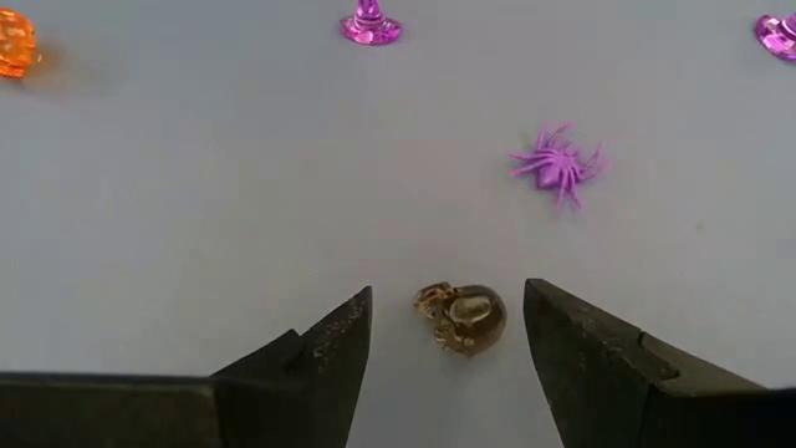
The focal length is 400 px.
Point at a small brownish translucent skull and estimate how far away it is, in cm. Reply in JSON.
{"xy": [465, 309], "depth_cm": 11.1}
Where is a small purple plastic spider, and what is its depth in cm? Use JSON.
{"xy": [556, 167], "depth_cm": 13.3}
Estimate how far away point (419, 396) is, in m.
0.109
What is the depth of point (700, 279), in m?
0.124
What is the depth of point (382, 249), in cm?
12.3
